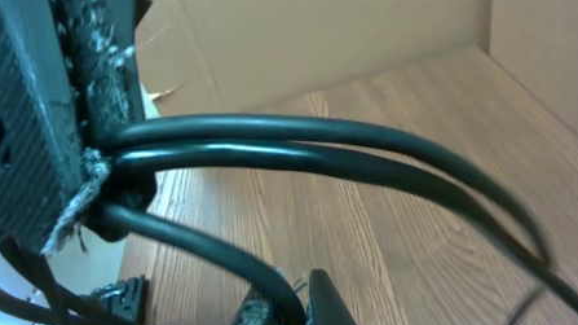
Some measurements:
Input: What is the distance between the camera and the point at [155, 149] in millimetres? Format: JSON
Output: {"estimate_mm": 66}
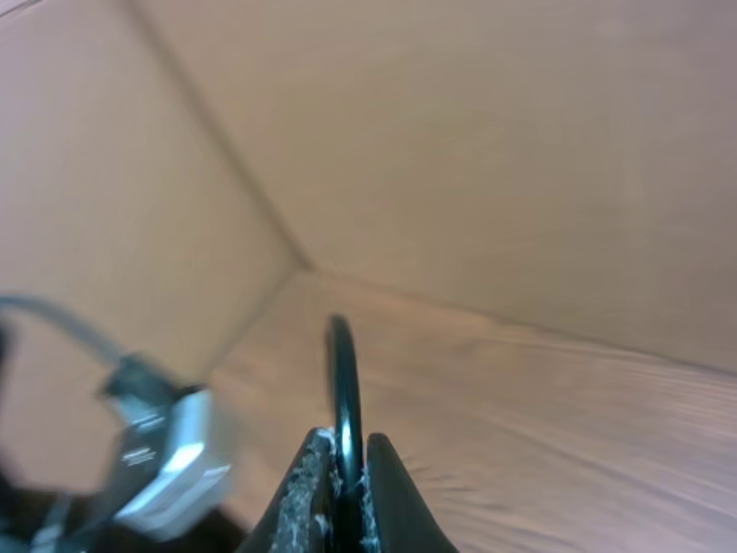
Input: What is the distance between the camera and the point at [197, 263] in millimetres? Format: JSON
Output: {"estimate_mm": 981}
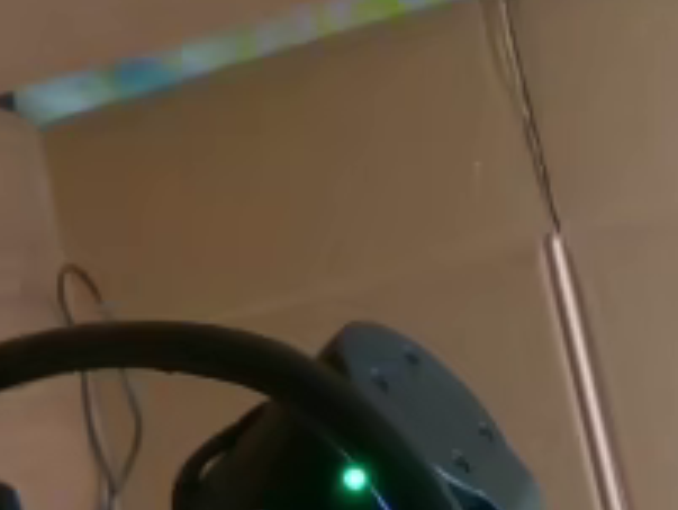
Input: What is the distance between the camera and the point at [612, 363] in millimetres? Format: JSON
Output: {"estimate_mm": 867}
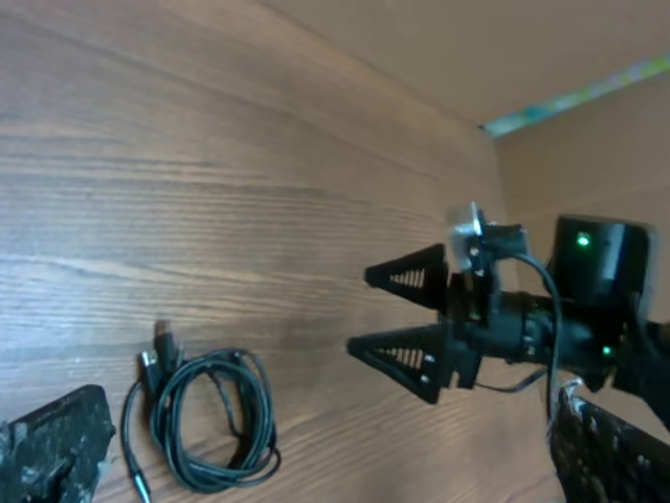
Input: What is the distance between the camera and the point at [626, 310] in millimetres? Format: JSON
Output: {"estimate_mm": 329}
